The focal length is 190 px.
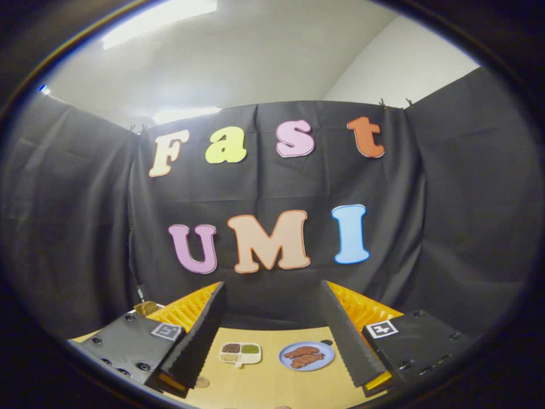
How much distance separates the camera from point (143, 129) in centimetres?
106.4

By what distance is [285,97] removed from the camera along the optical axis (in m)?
2.215

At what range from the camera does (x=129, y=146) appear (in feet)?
3.195

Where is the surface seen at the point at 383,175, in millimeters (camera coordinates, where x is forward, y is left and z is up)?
(757, -520, 160)

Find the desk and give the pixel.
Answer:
[262, 386]

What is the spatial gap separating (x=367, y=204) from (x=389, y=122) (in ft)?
1.790

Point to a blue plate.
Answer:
(306, 355)

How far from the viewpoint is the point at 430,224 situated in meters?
0.639

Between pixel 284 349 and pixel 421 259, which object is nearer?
pixel 284 349

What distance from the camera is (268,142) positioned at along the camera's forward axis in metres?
0.862

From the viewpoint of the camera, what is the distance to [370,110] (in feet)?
2.618

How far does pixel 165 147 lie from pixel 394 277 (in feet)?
4.942

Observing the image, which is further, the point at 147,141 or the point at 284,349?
the point at 147,141

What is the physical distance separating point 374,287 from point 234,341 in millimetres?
681

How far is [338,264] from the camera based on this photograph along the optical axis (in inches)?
29.28

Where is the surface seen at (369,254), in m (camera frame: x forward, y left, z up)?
(0.722, -0.434, -0.254)

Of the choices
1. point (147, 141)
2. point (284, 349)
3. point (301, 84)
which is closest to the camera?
point (284, 349)

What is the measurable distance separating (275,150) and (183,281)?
36.61 inches

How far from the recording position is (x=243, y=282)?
0.811 meters

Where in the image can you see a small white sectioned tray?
[240,352]
